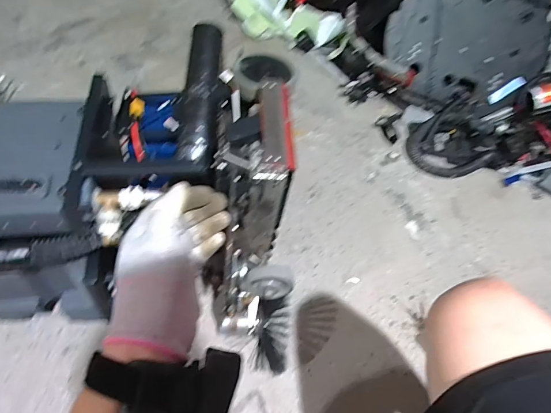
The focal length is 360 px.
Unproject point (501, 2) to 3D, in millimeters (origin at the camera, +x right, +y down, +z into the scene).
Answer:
(718, -657, 1240)

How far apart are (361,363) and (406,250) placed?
0.353 metres

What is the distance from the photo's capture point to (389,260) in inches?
41.25

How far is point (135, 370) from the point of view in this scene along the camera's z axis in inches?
8.85

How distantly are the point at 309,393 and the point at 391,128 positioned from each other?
93.1cm

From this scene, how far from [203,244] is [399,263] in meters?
0.814

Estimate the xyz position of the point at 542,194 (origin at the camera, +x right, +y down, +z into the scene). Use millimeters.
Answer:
(861, -38, 1267)

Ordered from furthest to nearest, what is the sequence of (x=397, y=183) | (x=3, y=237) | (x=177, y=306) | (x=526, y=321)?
(x=397, y=183), (x=3, y=237), (x=526, y=321), (x=177, y=306)

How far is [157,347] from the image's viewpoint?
23.6 cm

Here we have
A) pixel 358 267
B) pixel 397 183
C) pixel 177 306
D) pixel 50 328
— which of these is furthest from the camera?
pixel 397 183

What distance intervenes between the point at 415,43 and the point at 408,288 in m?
0.835

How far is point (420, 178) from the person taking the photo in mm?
1240

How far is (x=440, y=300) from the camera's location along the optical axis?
44.6 cm

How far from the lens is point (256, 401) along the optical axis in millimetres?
775

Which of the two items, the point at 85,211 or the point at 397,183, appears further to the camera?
the point at 397,183

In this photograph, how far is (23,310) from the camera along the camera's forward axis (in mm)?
695

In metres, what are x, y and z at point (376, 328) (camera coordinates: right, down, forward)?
(0.245, 0.300, 0.922)

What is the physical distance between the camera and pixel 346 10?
144.0 cm

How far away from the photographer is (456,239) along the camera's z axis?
1098 millimetres

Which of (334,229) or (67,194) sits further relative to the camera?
(334,229)

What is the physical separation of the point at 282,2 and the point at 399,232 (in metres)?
1.058

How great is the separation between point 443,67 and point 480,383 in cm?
121.9
